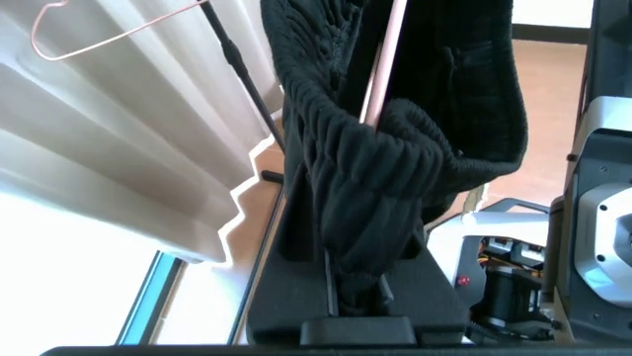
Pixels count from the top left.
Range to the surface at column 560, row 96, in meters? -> roughly 1.343 m
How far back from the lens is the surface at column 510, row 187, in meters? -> roughly 1.238 m
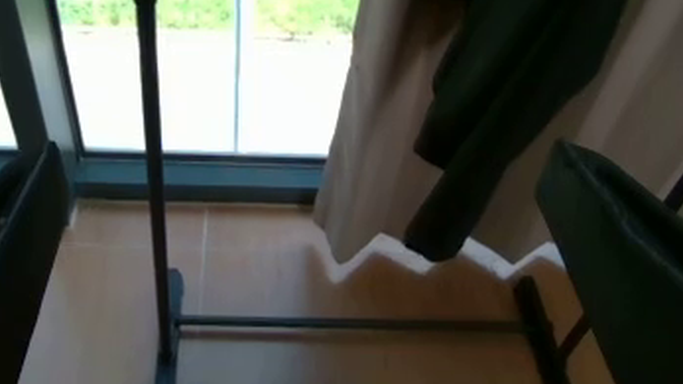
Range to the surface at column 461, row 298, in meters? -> roughly 1.498 m
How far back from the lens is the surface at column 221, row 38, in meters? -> roughly 1.326 m
